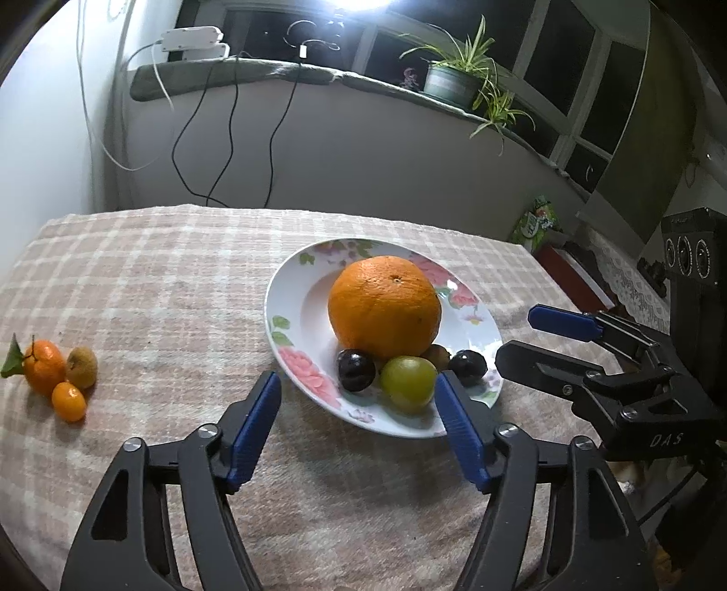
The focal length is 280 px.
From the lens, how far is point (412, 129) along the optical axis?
0.539 meters

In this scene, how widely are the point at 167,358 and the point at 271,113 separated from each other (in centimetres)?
49.0

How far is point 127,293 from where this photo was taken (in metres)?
0.172

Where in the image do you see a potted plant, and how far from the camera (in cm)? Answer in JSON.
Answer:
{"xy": [447, 84], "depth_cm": 51.4}

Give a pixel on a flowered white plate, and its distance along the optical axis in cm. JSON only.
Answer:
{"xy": [291, 291], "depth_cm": 19.0}

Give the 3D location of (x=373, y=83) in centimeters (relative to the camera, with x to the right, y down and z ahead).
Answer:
(3.1, -44.9, 44.5)

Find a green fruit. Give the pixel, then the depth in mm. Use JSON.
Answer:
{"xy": [409, 382], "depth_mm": 140}

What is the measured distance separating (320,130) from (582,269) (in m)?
0.973

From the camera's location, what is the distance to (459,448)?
3.01 inches

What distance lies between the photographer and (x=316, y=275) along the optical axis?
0.215 meters

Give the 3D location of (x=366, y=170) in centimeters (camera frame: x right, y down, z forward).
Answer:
(1.9, -30.2, 59.0)

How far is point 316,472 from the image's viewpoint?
13.0 centimetres

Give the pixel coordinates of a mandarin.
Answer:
(42, 365)

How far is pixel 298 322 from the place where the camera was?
7.10 inches

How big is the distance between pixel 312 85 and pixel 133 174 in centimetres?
42.0

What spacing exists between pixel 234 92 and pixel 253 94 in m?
0.038

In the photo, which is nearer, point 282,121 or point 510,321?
point 510,321

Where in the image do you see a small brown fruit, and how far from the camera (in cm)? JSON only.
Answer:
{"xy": [437, 353], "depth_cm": 18.1}

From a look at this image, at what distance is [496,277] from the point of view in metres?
0.347

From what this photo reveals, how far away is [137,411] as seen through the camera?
0.390ft

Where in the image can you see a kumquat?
[68,399]

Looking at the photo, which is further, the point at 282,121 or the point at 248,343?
the point at 282,121

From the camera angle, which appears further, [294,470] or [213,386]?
[213,386]
